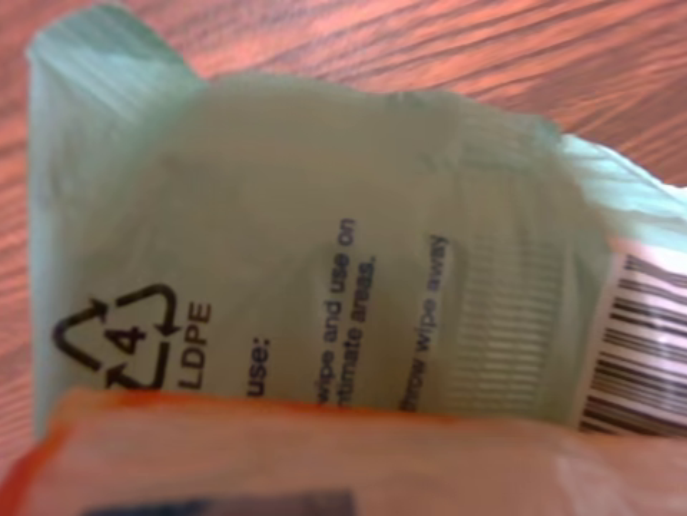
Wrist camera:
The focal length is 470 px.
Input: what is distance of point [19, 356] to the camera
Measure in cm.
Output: About 18.4 centimetres.
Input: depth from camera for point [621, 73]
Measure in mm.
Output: About 169 millimetres.
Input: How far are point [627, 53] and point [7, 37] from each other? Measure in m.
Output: About 0.216 metres.
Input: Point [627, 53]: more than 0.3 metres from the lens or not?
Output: No.
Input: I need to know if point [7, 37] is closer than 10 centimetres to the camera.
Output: No.
